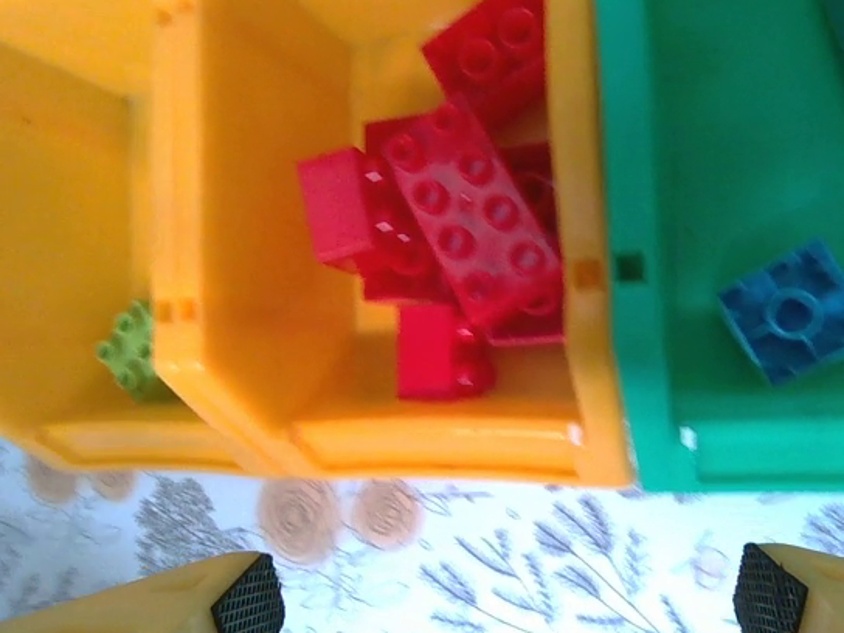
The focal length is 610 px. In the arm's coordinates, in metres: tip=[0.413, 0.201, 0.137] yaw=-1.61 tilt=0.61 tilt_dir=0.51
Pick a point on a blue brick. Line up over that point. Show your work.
Blue brick: pixel (795, 314)
Where the gripper would land: (608, 489)
Gap right in the picture ~ 0.052 m
Gap up in the picture ~ 0.048 m
Picture right, in the arm's axes = (cos(yaw), sin(yaw)) = (cos(-1.61), sin(-1.61)) = (-0.039, -0.999)
Picture up, in the arm's axes = (-sin(yaw), cos(yaw)) = (0.999, -0.039)
Move = gap right * picture right + gap up * picture up = 0.052 * (-0.039, -0.999) + 0.048 * (0.999, -0.039) = (0.046, -0.054) m
Target = tip + move = (0.413, 0.201) + (0.046, -0.054) = (0.459, 0.147) m
Length of the move = sqrt(0.046**2 + (-0.054)**2) = 0.071 m
Lined up to begin with (within 0.02 m)? 0.071 >= 0.02, so no
